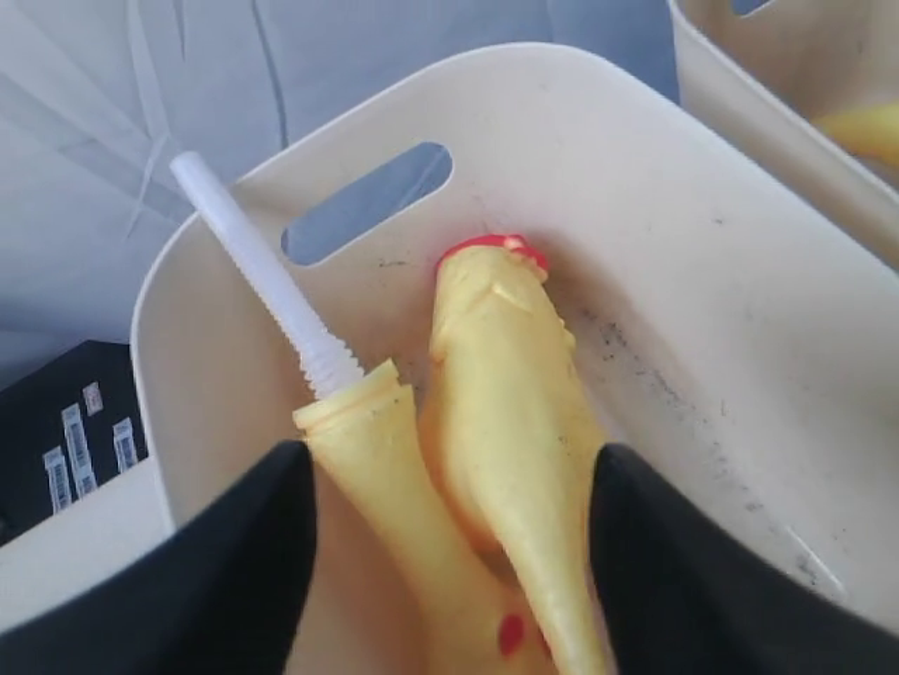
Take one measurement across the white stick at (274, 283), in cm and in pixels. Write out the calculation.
Actual size: about 9.6 cm
Edges: (190, 152), (342, 387)
Size in the image = sqrt((342 - 190)^2 + (387 - 152)^2) = 280 px
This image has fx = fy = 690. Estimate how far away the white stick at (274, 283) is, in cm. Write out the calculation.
Depth = focal length * actual size / size in the image = 690 * 9.6 / 280 = 23.7 cm
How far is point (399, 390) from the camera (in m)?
0.22
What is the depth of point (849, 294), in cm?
17.4
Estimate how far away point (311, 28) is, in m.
0.38
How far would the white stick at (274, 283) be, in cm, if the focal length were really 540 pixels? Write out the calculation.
Depth = focal length * actual size / size in the image = 540 * 9.6 / 280 = 18.5 cm
